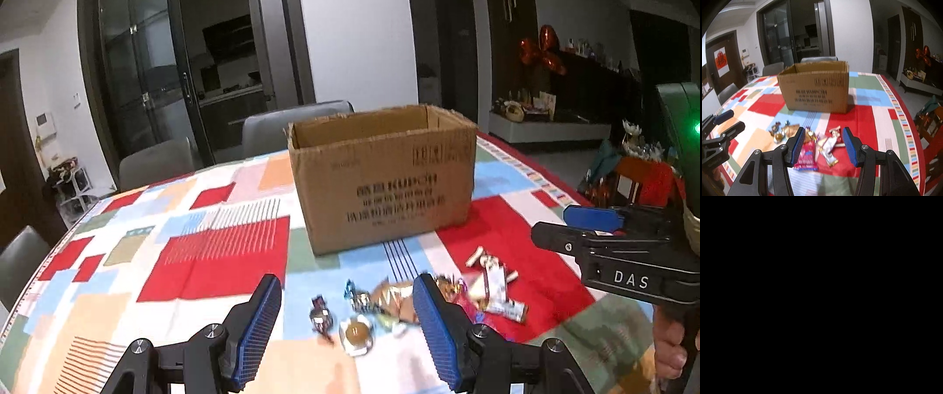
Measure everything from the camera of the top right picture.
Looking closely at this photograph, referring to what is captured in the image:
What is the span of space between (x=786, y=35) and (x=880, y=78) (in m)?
1.74

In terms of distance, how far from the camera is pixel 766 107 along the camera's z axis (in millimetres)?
400

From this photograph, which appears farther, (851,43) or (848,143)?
(851,43)

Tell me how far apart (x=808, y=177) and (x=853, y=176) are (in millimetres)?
102

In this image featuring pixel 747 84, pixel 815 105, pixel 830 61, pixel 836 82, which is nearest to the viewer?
pixel 836 82

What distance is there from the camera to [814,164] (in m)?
0.18

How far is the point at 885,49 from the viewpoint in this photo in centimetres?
237.9

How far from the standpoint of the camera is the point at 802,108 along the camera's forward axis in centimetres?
34.7

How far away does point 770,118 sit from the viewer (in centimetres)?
33.8

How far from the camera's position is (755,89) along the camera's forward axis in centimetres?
63.4

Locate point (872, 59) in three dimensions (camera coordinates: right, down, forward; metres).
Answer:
(0.748, -0.681, 1.178)

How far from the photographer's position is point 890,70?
7.891 ft

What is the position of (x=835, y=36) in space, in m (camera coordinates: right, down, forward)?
(0.171, -1.000, 1.104)

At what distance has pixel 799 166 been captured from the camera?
17.5 cm

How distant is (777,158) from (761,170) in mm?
19

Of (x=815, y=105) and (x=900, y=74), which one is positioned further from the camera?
(x=900, y=74)

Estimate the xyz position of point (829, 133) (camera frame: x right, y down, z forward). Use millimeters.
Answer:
(17, 88, 263)

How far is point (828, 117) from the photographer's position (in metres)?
0.32

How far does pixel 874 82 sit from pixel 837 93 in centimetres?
37.9

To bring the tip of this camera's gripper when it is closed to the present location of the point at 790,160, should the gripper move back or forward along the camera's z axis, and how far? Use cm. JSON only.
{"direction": "back", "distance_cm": 6.8}

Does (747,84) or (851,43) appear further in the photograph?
(851,43)

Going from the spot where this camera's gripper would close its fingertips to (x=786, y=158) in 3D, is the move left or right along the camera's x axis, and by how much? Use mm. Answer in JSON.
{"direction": "left", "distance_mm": 32}

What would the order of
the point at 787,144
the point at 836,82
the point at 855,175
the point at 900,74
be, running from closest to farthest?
the point at 787,144, the point at 855,175, the point at 836,82, the point at 900,74

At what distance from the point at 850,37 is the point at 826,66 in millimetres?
1135

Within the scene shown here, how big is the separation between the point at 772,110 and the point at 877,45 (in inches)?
153.34

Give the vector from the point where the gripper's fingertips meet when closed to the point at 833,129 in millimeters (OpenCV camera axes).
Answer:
(28, 39, 139)

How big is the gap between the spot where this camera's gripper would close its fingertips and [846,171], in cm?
13.8
